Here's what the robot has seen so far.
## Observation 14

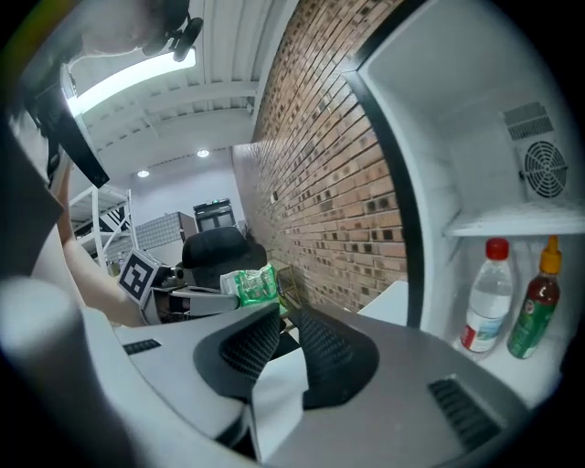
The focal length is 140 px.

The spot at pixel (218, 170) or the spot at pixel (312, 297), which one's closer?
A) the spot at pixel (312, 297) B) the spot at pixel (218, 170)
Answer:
A
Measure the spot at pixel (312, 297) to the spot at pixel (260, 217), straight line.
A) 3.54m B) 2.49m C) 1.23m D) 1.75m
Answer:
D
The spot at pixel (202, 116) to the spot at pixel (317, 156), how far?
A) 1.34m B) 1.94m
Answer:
B
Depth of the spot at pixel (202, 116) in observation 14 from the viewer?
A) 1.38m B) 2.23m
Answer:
A
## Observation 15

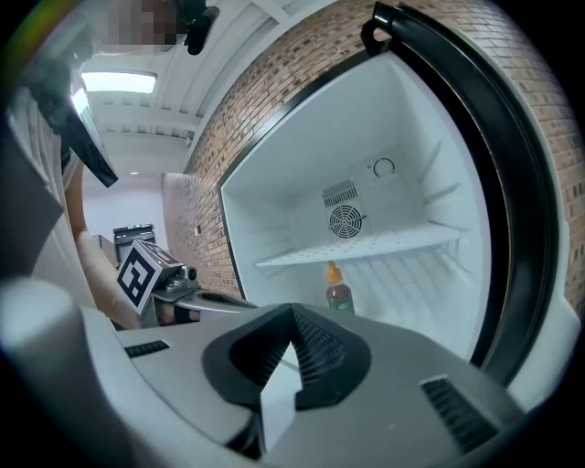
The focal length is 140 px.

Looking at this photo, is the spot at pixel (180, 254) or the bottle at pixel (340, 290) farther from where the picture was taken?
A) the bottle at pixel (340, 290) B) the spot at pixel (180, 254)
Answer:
B
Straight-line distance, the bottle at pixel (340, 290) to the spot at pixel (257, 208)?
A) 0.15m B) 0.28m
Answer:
B
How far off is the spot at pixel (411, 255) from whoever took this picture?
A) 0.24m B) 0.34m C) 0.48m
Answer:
A
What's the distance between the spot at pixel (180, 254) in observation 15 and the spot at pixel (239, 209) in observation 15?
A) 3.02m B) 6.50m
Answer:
A
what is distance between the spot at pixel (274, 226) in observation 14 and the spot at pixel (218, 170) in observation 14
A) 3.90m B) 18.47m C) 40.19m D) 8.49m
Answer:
A
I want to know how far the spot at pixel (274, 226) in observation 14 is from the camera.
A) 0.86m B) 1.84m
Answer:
B
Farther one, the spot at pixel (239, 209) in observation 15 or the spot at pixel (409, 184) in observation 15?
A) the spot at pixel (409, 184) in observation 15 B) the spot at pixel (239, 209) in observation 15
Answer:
B
